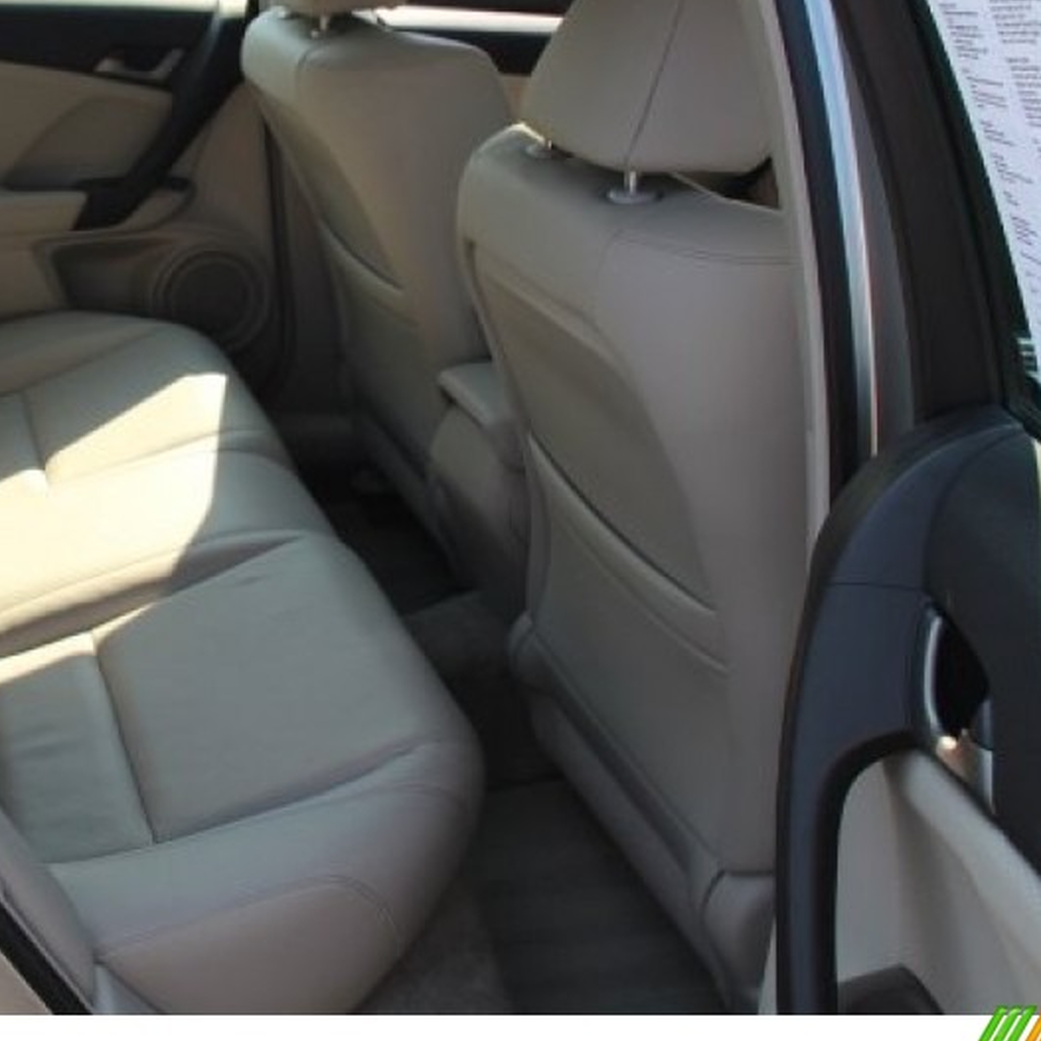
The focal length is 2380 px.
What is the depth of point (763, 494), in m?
1.679
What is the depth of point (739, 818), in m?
1.737
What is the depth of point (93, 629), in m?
2.044
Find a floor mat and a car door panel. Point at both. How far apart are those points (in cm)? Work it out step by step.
Floor mat: at (575, 915), depth ~ 189.1 cm
Car door panel: at (959, 532), depth ~ 131.7 cm
Offset in the image plane ~ 36.9 cm
Depth offset = 189.1 - 131.7 = 57.4 cm
Total distance = sqrt(offset in the image plane**2 + depth offset**2) = sqrt(36.9**2 + 57.4**2) = 68.2 cm
